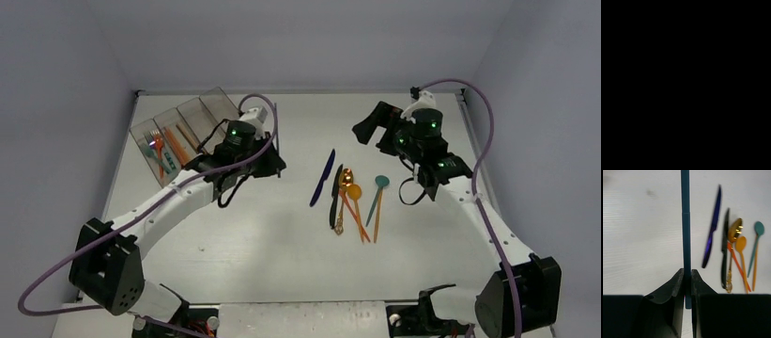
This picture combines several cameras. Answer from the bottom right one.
farther-by point (647, 289) vs the slim teal utensil located at (685, 233) - 17.0 centimetres
farther from lens, point (662, 209) or point (751, 241) - point (751, 241)
3D distance between the slim teal utensil located at (685, 233) and point (735, 180) - 33.7 centimetres
